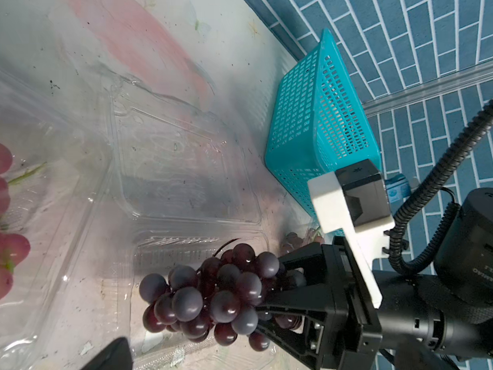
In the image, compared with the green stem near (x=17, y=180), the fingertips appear lower.
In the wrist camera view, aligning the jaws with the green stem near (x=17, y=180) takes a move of 166 millimetres left and 10 millimetres up.
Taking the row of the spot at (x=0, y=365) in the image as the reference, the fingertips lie above it.
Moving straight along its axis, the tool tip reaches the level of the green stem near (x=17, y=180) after 100 millimetres.
